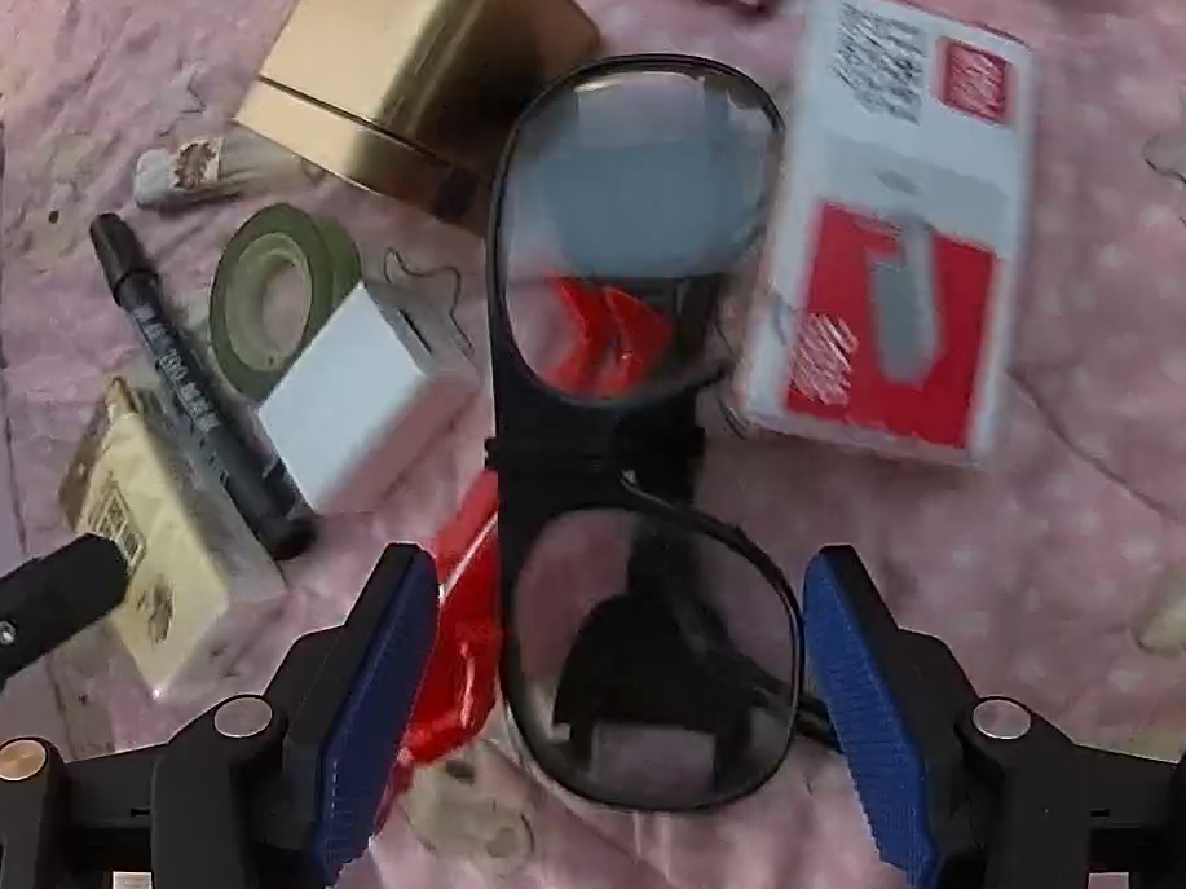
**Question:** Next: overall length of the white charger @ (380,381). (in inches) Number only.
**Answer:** 1.9

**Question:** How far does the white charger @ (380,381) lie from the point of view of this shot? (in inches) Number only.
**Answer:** 6.1

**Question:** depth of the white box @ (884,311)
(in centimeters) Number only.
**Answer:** 11.0

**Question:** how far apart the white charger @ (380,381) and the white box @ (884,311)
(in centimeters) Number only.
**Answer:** 9.7

